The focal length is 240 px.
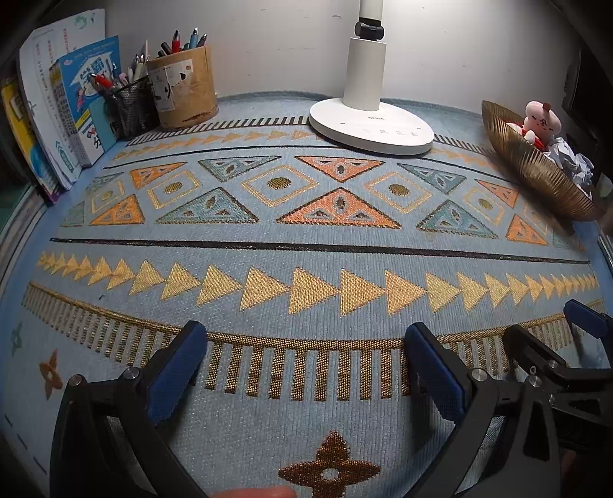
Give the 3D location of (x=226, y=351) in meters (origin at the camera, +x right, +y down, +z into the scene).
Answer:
(-0.039, 0.048, 0.107)

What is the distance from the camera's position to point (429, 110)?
300mm

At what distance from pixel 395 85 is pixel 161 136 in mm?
367

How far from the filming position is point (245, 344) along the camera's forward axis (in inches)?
4.30

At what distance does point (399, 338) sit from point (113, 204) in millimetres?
273

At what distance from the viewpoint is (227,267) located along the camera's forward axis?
0.450 feet

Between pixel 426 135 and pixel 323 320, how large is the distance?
244 millimetres

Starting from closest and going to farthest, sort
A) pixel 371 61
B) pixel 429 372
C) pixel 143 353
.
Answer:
pixel 429 372
pixel 143 353
pixel 371 61

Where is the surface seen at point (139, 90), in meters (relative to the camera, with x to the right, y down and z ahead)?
(-0.263, -0.264, 0.236)

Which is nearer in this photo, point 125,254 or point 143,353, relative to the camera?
point 143,353

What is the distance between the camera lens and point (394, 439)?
7.9 cm

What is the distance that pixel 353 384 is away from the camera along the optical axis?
98 millimetres

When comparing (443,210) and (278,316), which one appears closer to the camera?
(278,316)

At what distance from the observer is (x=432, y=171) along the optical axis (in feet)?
0.669

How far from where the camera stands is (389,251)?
14.4cm

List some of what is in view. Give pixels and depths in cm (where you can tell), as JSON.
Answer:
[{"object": "pink plush toy", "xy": [542, 122]}, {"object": "ribbed gold bowl", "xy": [536, 168]}, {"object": "blue patterned woven mat", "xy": [307, 245], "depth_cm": 14.6}]

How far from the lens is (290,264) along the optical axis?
138 millimetres

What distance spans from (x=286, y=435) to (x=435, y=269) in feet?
0.423
